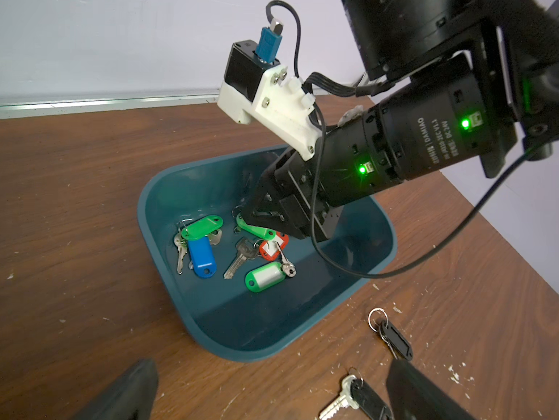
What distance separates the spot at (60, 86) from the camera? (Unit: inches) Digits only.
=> 11.7
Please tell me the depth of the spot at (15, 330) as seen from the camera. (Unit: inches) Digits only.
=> 6.4
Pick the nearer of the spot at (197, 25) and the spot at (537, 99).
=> spot at (537, 99)
